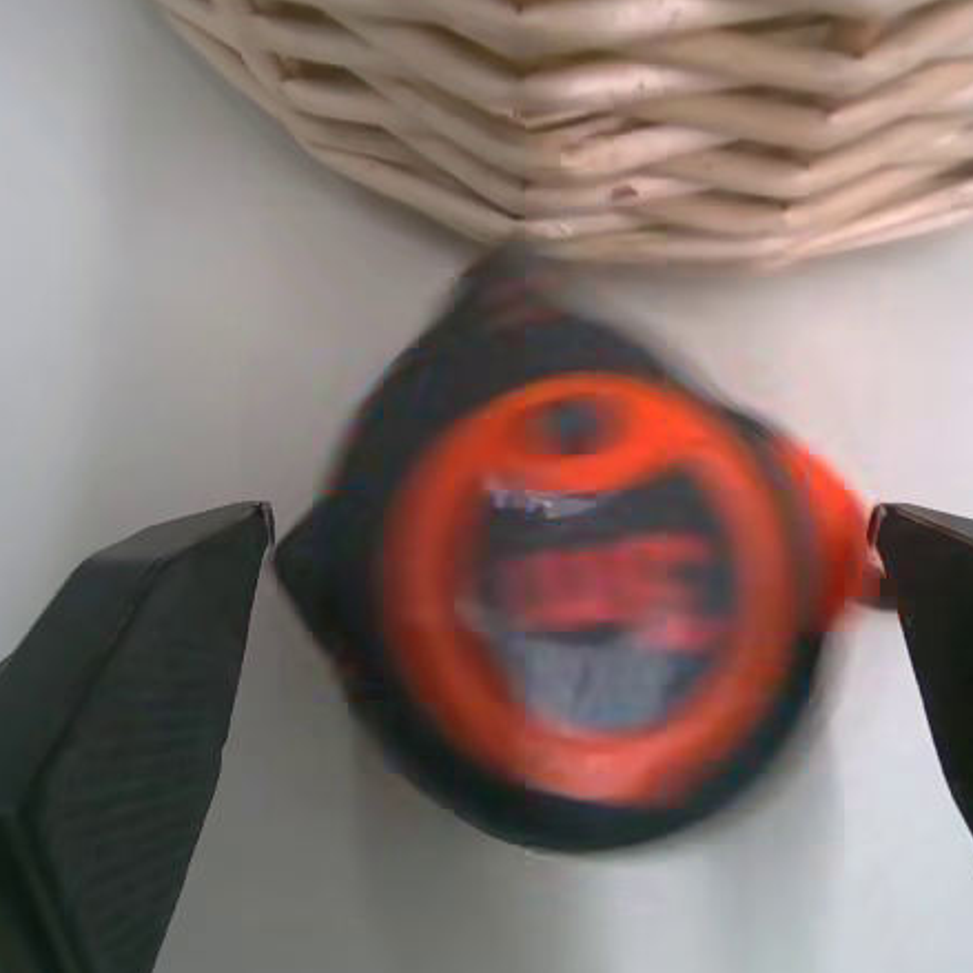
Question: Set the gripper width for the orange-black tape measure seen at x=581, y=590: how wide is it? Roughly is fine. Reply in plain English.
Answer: The breadth of the orange-black tape measure seen at x=581, y=590 is about 5cm.

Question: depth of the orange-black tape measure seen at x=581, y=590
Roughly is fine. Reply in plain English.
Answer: The depth of the orange-black tape measure seen at x=581, y=590 is 8cm.

